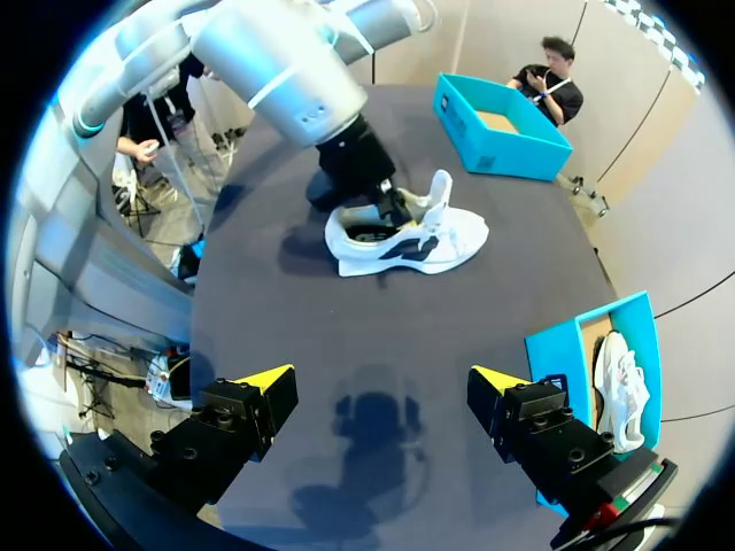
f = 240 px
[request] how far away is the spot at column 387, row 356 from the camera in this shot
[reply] 37.3 cm
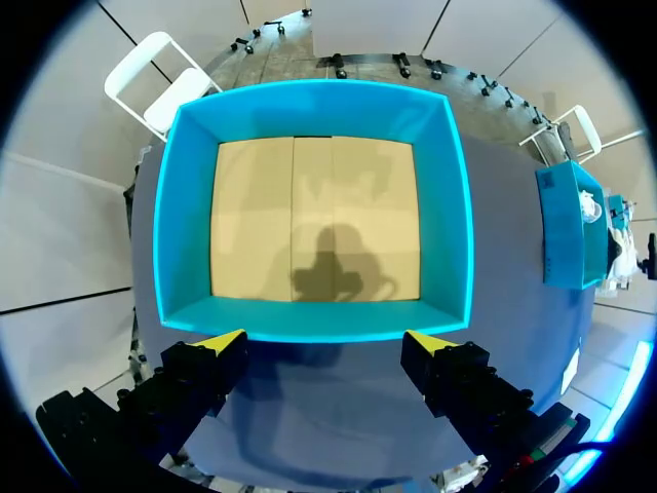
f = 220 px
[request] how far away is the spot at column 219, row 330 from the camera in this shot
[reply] 20.3 cm
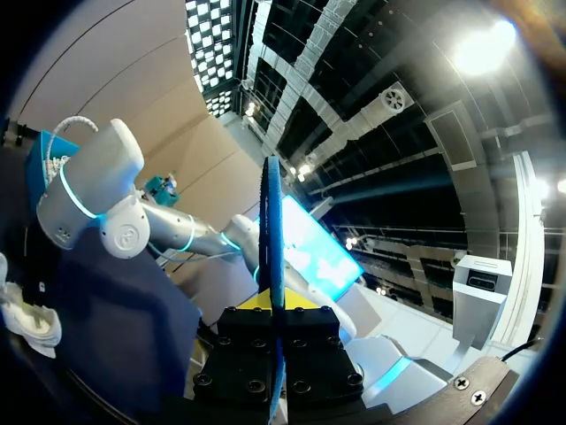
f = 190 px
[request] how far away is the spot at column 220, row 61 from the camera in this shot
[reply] 458.4 cm
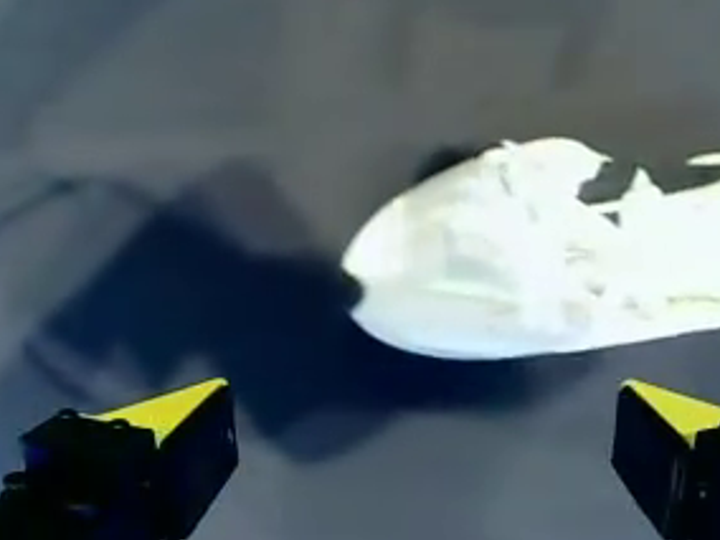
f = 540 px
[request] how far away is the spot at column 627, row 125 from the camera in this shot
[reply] 27.8 cm
